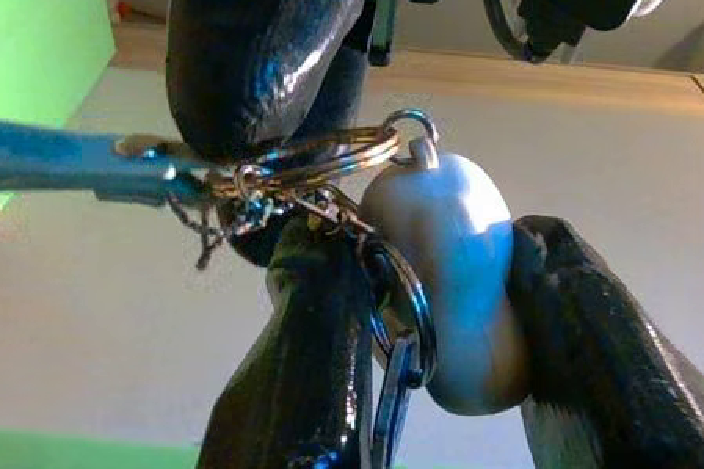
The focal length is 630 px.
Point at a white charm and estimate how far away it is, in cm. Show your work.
Position in the image: (436, 206)
Opposite edges: (411, 153), (511, 407)
Size in pixels = sqrt((511 - 411)**2 + (407 - 153)**2) = 273 px
True size ~ 3.8 cm
Depth = focal length * true size / size in pixels = 630 * 3.8 / 273 = 8.8 cm
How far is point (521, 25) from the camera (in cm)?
17.1
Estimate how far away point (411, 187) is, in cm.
9.0
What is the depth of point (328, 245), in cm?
8.4
